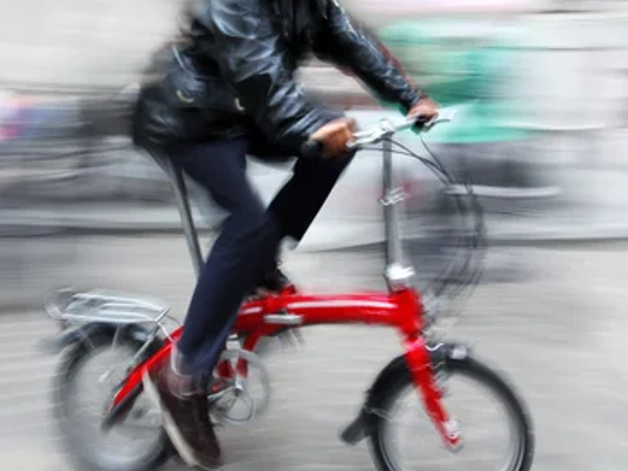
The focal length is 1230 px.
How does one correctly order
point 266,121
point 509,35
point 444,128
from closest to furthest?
1. point 266,121
2. point 444,128
3. point 509,35

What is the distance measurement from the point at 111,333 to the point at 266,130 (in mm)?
971

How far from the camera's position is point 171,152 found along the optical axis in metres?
3.59

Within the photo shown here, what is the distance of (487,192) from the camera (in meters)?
7.34

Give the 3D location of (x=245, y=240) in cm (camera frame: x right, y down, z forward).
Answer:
(-19, 1, 349)

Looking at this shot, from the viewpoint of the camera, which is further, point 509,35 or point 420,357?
point 509,35

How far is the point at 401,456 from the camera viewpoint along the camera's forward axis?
368cm

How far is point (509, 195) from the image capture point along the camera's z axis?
7.48 metres

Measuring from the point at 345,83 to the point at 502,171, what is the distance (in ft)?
4.55

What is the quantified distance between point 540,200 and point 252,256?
4532 mm

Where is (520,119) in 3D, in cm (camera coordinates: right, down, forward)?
(131, -73, 776)

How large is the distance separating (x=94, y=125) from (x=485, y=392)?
463cm

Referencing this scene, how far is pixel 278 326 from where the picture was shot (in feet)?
12.1

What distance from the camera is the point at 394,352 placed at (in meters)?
5.37

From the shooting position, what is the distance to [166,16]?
1021cm

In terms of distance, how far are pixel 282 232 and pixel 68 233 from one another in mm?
3669

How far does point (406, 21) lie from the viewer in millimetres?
8999

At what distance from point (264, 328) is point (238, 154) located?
0.55 meters

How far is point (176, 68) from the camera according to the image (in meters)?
3.57

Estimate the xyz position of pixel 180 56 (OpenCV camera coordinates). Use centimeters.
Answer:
(-39, -52, 358)

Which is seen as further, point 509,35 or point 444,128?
point 509,35

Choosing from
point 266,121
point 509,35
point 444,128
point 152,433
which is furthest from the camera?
point 509,35

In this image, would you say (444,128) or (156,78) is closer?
(156,78)
